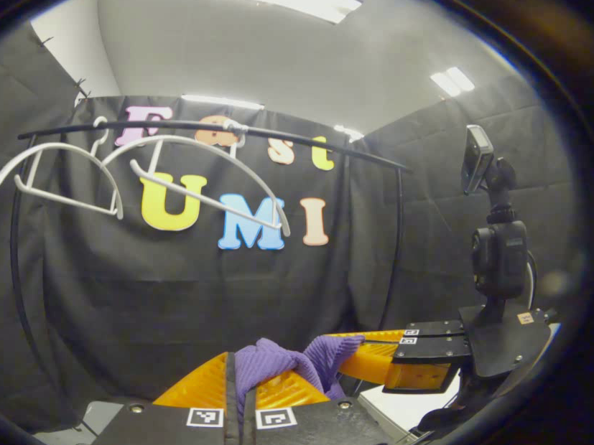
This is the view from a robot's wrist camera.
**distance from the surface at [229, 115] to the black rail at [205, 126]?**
~102.2 cm

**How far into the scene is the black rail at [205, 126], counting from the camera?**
~36.4 cm

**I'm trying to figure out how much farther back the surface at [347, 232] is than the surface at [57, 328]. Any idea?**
~94.5 cm

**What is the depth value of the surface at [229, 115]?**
~120.8 cm

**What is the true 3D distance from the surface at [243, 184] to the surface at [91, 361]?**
~132.9 cm

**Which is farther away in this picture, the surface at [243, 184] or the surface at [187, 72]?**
the surface at [187, 72]

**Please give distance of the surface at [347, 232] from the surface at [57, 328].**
~171.0 cm

